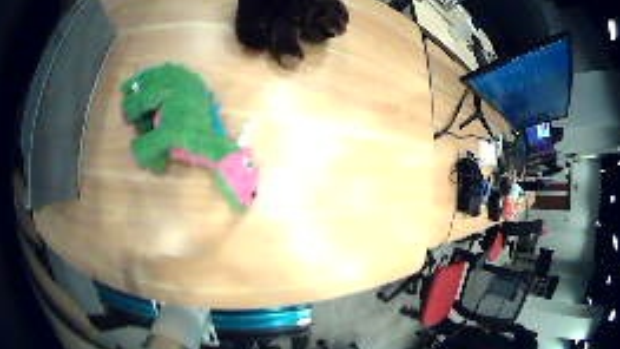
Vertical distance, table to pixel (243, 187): 2.0 in
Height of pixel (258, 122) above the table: 0.0 in
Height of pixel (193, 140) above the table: 2.1 in
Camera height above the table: 11.2 in
